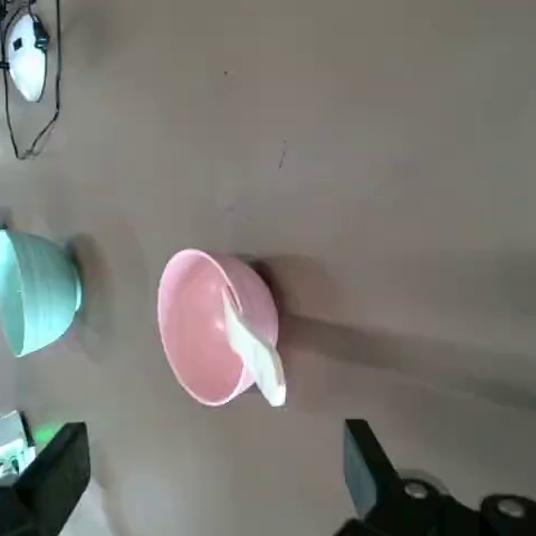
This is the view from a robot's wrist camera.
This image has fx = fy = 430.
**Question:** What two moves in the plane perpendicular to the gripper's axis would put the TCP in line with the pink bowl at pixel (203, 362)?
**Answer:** Left: 1.0in, down: 1.9in

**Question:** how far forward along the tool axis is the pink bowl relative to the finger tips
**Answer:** Approx. 8.1in

